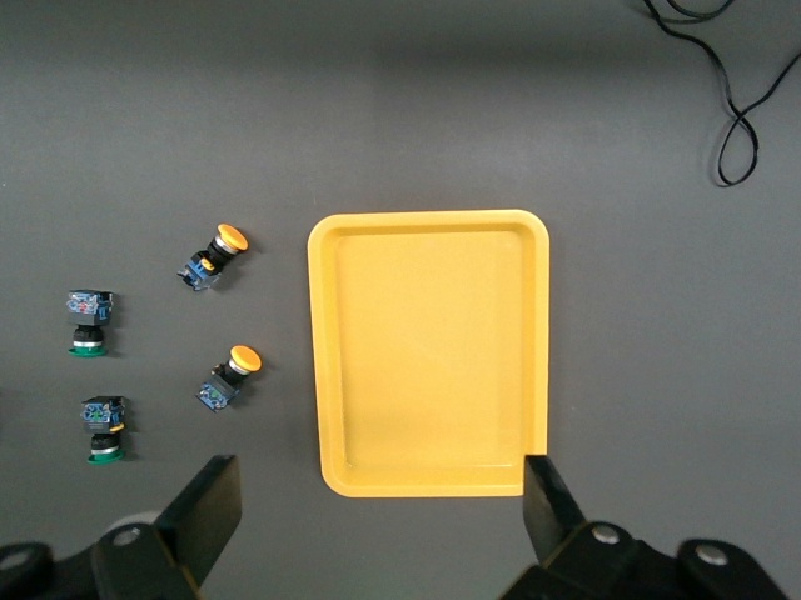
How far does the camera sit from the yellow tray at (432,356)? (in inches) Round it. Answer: 23 inches.
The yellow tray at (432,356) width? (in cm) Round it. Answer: 27 centimeters, roughly.
